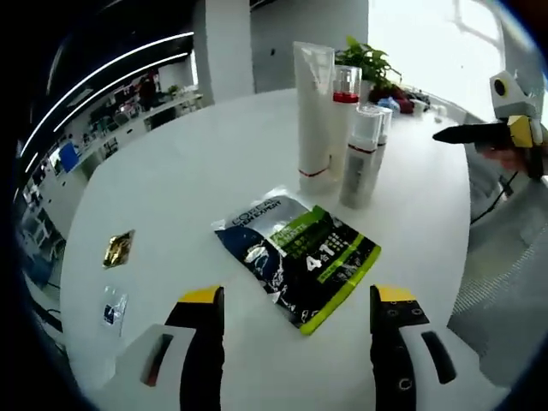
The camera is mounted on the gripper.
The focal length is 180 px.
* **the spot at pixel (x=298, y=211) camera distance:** 21.6 centimeters.
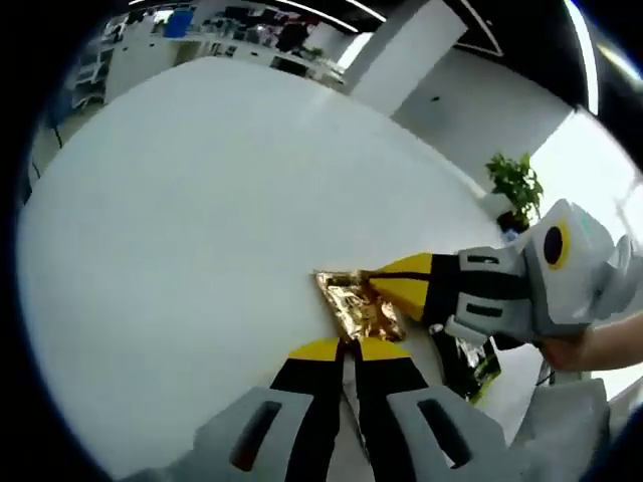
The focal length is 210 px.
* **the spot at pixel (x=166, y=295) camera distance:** 8.3 centimeters.
